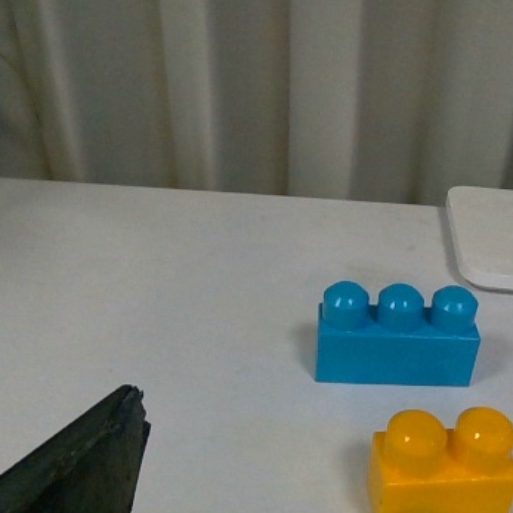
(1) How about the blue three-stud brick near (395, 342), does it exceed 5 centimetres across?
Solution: yes
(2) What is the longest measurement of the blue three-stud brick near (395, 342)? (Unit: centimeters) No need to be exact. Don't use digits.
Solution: ten centimetres
